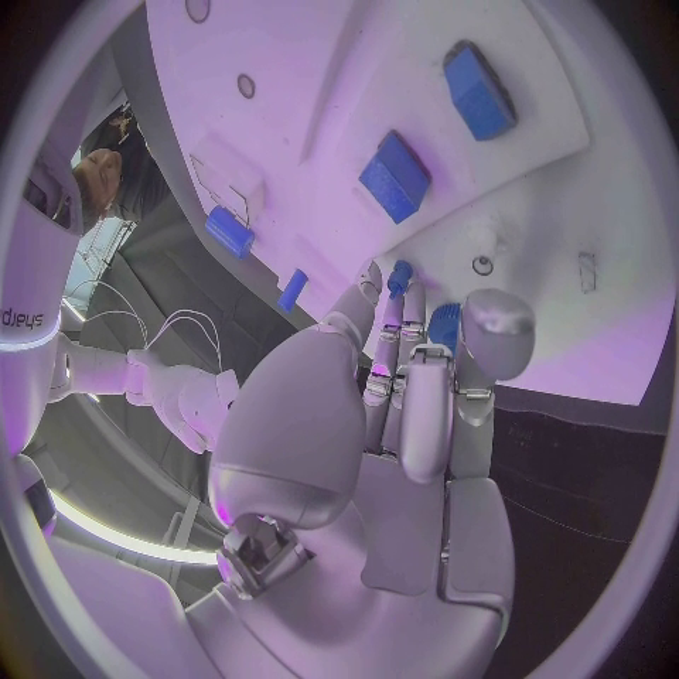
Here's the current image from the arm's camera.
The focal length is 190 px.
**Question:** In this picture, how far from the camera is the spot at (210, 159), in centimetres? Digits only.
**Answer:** 10.4

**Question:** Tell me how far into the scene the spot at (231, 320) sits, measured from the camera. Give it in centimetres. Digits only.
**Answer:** 105.4

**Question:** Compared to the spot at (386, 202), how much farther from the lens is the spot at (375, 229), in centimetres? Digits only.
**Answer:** 4.1

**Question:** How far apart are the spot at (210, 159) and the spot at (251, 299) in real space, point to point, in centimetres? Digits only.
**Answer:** 112.8

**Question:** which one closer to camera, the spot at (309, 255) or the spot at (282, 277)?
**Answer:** spot at (309, 255)

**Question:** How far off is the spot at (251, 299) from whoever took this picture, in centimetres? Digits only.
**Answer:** 112.2

